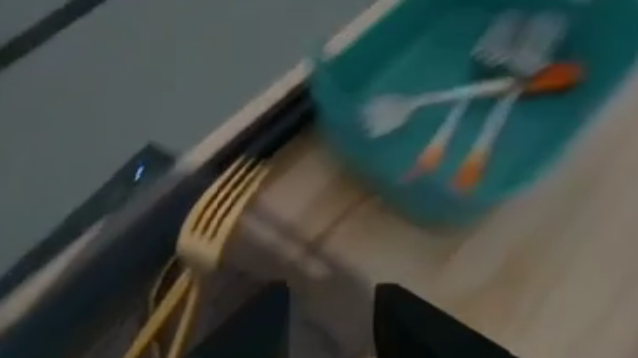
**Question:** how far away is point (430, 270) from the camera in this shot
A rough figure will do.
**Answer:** Approx. 350 mm

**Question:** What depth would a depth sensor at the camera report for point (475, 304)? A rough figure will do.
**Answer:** Approx. 341 mm

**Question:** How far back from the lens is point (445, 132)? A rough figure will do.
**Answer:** Approx. 393 mm

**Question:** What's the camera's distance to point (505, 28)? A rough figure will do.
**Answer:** Approx. 429 mm

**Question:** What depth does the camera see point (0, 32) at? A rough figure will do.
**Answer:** Approx. 1486 mm

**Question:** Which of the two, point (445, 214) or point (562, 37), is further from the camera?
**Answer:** Point (562, 37)

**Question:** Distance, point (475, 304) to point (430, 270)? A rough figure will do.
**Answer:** Approx. 34 mm

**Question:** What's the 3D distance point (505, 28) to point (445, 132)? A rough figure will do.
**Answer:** Approx. 100 mm

